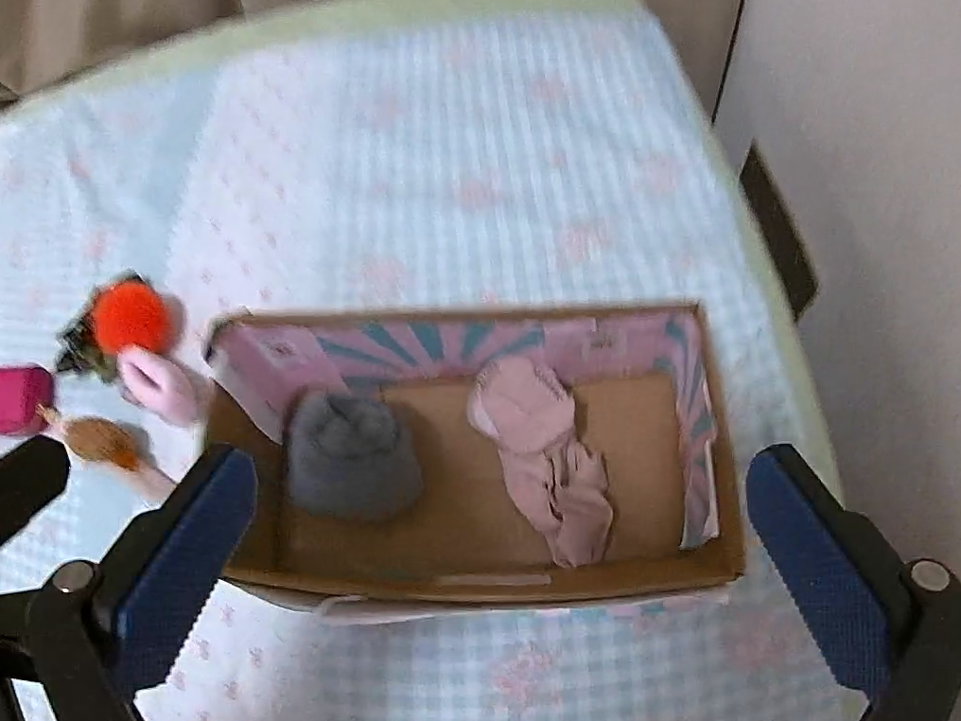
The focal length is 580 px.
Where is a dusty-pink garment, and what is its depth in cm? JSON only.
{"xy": [520, 404], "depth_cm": 36.0}
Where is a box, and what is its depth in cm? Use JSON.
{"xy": [640, 374], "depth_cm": 38.8}
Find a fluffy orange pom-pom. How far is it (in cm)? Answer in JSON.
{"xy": [131, 314], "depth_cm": 40.9}
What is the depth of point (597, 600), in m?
0.249
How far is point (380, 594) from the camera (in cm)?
25.6
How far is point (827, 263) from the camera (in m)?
0.583
